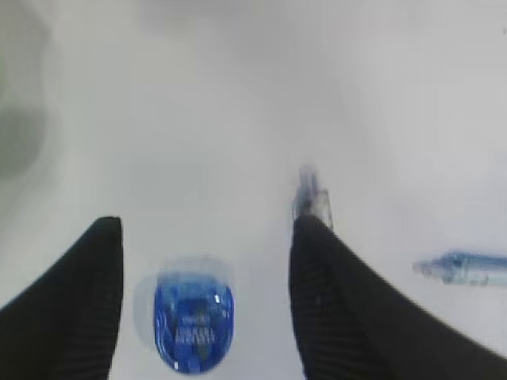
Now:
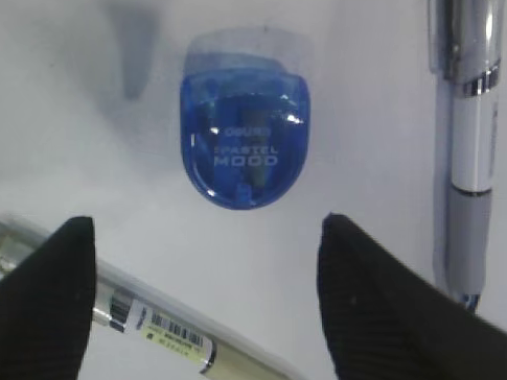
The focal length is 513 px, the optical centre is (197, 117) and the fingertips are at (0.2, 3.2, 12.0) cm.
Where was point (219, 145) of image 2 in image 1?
[178, 328]
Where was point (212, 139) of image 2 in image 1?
[174, 325]
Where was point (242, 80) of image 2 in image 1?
[191, 287]
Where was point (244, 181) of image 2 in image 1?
[194, 353]
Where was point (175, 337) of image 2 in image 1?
out of view
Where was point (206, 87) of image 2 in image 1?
[170, 291]
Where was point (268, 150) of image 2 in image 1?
[208, 332]
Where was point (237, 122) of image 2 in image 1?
[190, 313]
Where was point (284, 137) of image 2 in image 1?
[218, 324]
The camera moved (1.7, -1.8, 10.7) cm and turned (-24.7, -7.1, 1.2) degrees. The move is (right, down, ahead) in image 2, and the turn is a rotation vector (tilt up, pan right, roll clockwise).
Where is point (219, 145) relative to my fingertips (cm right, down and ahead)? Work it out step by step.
In image 1: (178, 328)
Lens distortion: small
Without the rotation = (178, 328) rotated by (24.7, 7.1, -1.2) degrees = (244, 96)
Parallax in y = 96 − 145 = -49 px
Pixels from centre = 96 − 117 = -21 px
Depth = (focal length × move down − pixels from centre × move ahead) ÷ parallax = (513 × (-1.8) − (-21) × 10.7) ÷ (-49) = (-923.4 − (-224.7)) ÷ (-49) = -698.7 ÷ (-49) = 14.3 cm
Right of the camera = (x − centre x) × depth ÷ focal length = (219 − 197) × 14.3 ÷ 513 = 0.6 cm
Down from the camera = (y − centre y) × depth ÷ focal length = (145 − 117) × 14.3 ÷ 513 = 0.8 cm
Offset = (right, down, depth) − fingertips = (0.6, 0.8, 14.3) − (0.2, 3.2, 12.0) = (0.4, -2.4, 2.3) cm
Is that point where the fingertips would close? no
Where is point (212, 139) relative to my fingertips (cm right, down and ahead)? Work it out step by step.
In image 1: (174, 325)
Lens distortion: small
Without the rotation = (174, 325) rotated by (24.7, 7.1, -1.2) degrees = (240, 93)
Parallax in y = 93 − 139 = -46 px
Pixels from centre = 93 − 117 = -24 px
Depth = (focal length × move down − pixels from centre × move ahead) ÷ parallax = (513 × (-1.8) − (-24) × 10.7) ÷ (-46) = (-923.4 − (-256.8)) ÷ (-46) = -666.6 ÷ (-46) = 14.5 cm
Right of the camera = (x − centre x) × depth ÷ focal length = (212 − 197) × 14.5 ÷ 513 = 0.4 cm
Down from the camera = (y − centre y) × depth ÷ focal length = (139 − 117) × 14.5 ÷ 513 = 0.6 cm
Offset = (right, down, depth) − fingertips = (0.4, 0.6, 14.5) − (0.2, 3.2, 12.0) = (0.2, -2.6, 2.5) cm
Is that point where the fingertips would close? no
